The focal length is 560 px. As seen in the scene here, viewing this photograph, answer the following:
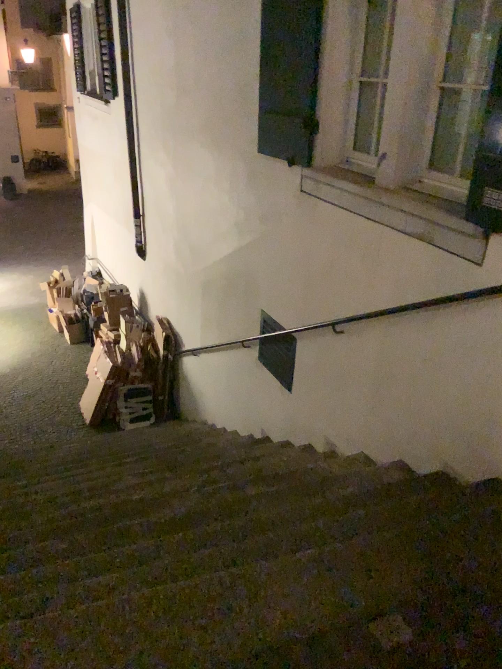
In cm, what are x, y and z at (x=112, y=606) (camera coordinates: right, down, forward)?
(-40, 81, 162)

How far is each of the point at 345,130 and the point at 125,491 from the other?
2.55 metres

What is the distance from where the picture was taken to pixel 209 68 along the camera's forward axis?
4461mm

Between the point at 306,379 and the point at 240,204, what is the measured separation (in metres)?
1.58

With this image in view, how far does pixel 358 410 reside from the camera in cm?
341

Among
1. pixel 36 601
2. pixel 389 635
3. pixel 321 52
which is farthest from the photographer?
pixel 321 52

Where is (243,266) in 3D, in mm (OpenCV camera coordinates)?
(-57, -510, 4668)

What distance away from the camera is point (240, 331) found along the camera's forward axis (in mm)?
4852

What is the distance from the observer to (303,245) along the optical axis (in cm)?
372

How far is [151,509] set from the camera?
2.79 metres

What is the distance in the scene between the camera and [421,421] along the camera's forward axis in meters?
2.87

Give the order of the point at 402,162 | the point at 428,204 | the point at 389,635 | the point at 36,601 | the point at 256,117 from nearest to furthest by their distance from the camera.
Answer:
the point at 389,635 → the point at 36,601 → the point at 428,204 → the point at 402,162 → the point at 256,117

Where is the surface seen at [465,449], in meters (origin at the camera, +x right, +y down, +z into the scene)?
(1.00, 0.57, 2.59)

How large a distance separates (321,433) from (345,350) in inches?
27.7

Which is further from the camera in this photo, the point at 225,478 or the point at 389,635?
the point at 225,478

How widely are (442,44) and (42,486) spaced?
139 inches

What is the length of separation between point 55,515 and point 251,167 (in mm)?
2818

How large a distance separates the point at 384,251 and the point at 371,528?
1.48m

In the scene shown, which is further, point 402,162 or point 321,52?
point 321,52

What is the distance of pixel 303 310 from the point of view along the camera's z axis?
386 cm

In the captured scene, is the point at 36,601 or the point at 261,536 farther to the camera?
the point at 261,536

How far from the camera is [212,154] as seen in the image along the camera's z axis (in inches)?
188

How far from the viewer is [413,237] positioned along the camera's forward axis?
8.99 ft
